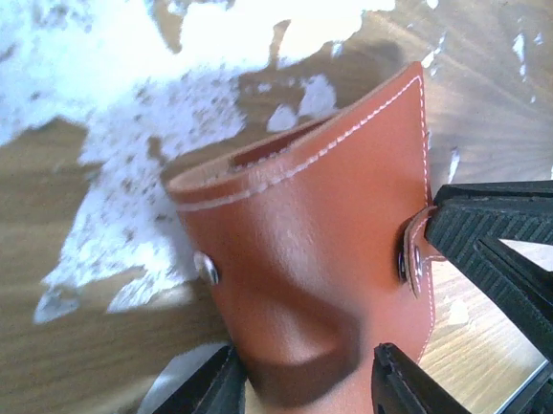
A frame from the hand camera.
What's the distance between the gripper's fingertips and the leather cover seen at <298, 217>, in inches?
1.7

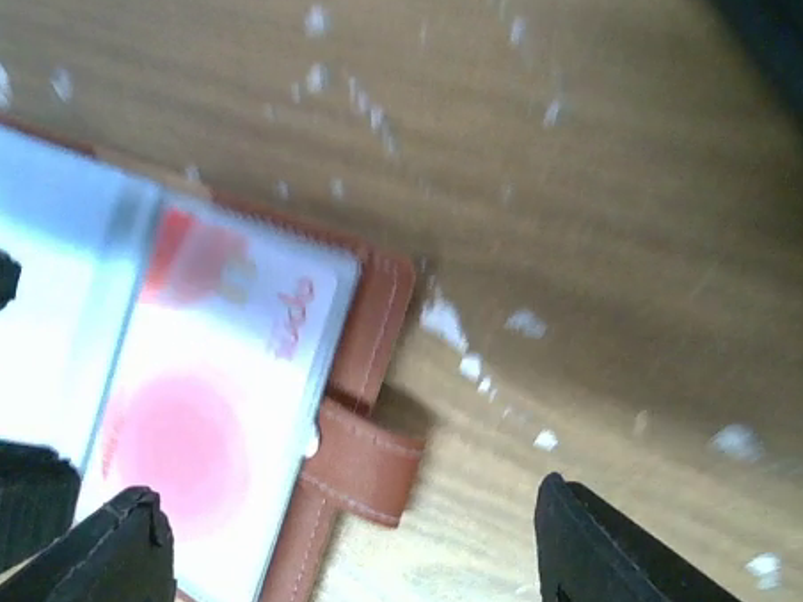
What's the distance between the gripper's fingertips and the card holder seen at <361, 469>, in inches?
2.5

